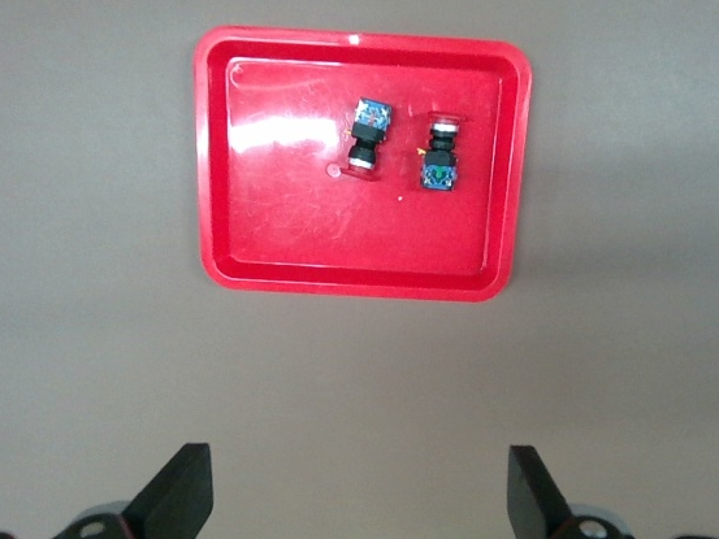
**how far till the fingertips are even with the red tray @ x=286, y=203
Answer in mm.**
399 millimetres

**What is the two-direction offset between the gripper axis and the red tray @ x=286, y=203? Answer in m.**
left 0.107 metres; up 0.118 metres

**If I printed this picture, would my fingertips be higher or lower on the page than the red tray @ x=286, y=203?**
lower

